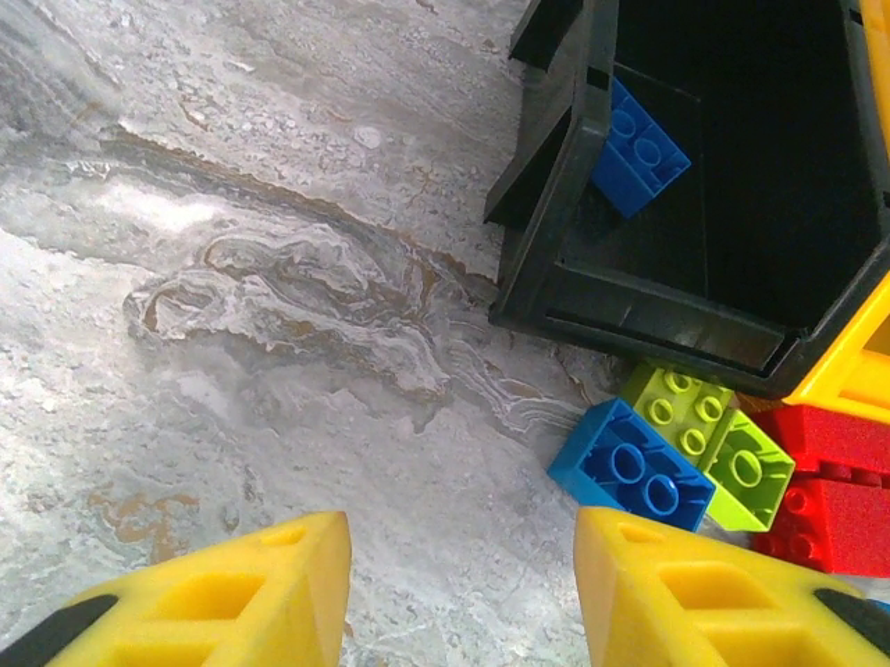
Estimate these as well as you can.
Would you say the lime brick at column 708, row 432 is left or right of the gripper?
=> right
what's the forward distance to the lime brick at column 708, row 432 from the fingertips along the tool axis
=> 9.7 cm
How far ahead of the fingertips is the blue brick at column 633, row 463, measured along the gripper's pointing direction?
=> 8.0 cm
Which way is the blue brick at column 633, row 463 from the gripper, left or right?
=> right
